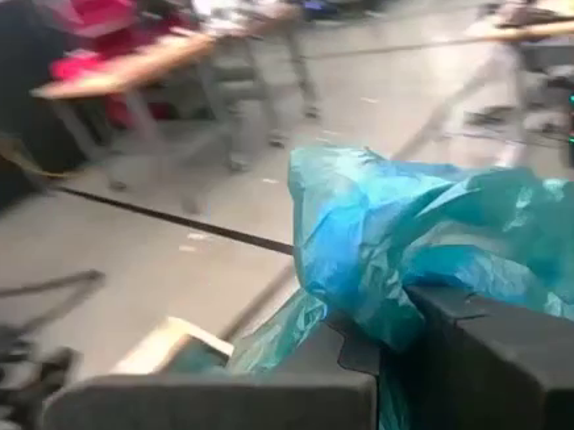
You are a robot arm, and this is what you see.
the spot at (166, 94) depth estimate ... 4.27 metres
closer to camera (the spot at (436, 80) vs the spot at (345, 20)) ... the spot at (436, 80)
3D dist the spot at (436, 80) to the spot at (345, 20) ... 2.48 metres
the spot at (420, 40) camera range ... 4.43 metres
the spot at (431, 349) distance to camera ... 0.07 metres
the spot at (115, 314) vs the spot at (411, 104) farther ... the spot at (411, 104)
